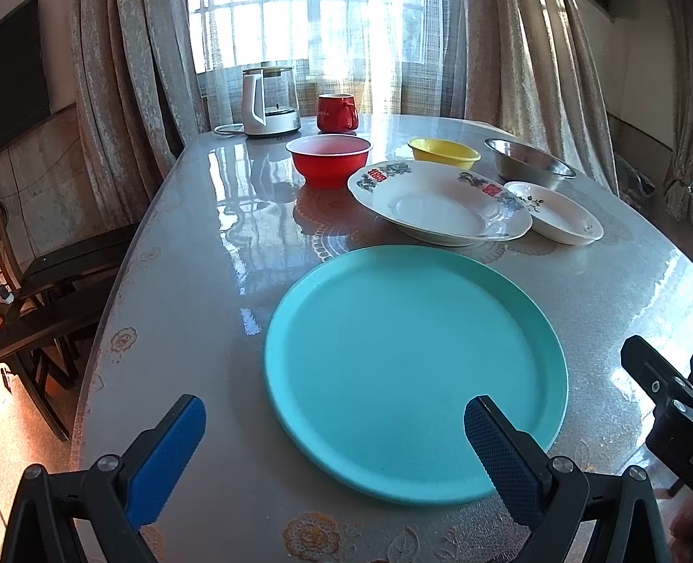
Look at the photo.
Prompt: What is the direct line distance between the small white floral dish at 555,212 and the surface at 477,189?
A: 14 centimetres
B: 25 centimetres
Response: A: 14 centimetres

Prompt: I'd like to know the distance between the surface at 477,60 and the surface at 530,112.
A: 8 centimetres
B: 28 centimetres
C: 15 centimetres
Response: B: 28 centimetres

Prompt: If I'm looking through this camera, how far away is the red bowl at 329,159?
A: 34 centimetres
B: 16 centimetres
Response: A: 34 centimetres

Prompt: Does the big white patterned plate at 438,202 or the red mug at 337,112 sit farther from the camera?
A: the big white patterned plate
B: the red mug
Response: B: the red mug

